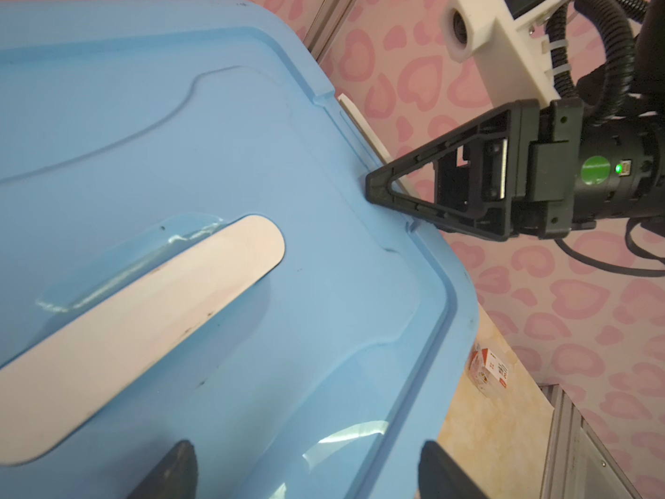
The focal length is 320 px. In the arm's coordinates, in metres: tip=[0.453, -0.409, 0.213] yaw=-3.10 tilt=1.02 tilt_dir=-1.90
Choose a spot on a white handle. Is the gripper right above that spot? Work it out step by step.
White handle: pixel (123, 339)
Spot straight below the gripper: (269, 458)
Gap right in the image: about -0.053 m
Gap up in the image: about 0.032 m
Image right, in the arm's axes = (cos(yaw), sin(yaw)) = (cos(-3.10), sin(-3.10)) = (-0.999, -0.042)
Image up, in the arm's axes = (-sin(yaw), cos(yaw)) = (0.042, -0.999)
Move = gap right * image right + gap up * image up = -0.053 * (-0.999, -0.042) + 0.032 * (0.042, -0.999) = (0.054, -0.030) m
New position = tip + move = (0.453, -0.409) + (0.054, -0.030) = (0.507, -0.439) m
Distance to move = sqrt(0.054^2 + (-0.030)^2) = 0.062 m
Lined up (within 0.02 m)? 0.062 >= 0.02, so no
